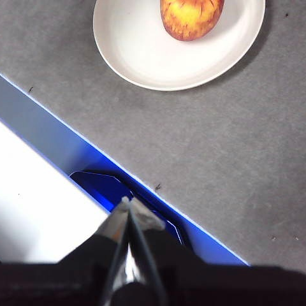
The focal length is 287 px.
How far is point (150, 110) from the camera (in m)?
0.347
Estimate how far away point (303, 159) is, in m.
0.297
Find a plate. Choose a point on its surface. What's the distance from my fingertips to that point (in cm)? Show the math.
Where the fingertips would meet: at (129, 207), depth ≈ 13.4 cm
Plate: at (144, 52), depth ≈ 36.1 cm
Forward = object depth - fingertip depth = 36.1 - 13.4 = 22.7 cm
Right of the fingertips ≈ 1.8 cm
Down from the fingertips ≈ -15.2 cm
Total distance = √(forward² + right² + down²) = √(22.7² + 1.8² + (-15.2)²) = 27.4 cm
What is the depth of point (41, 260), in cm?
34.3
